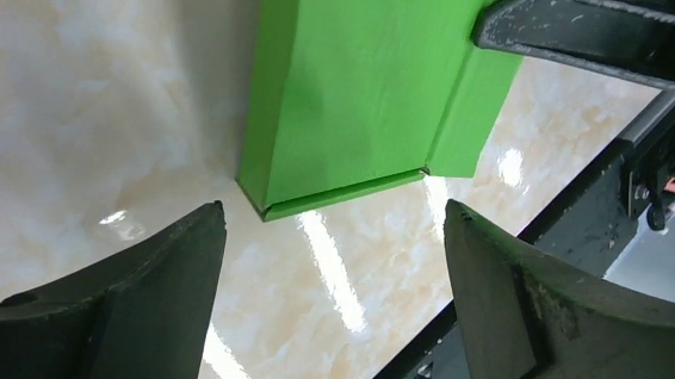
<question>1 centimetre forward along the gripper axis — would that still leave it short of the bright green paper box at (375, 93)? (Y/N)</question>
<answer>Y.</answer>
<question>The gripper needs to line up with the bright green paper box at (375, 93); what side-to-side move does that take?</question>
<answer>Right 14 millimetres.</answer>
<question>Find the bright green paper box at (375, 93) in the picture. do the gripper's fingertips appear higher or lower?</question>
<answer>Lower.</answer>
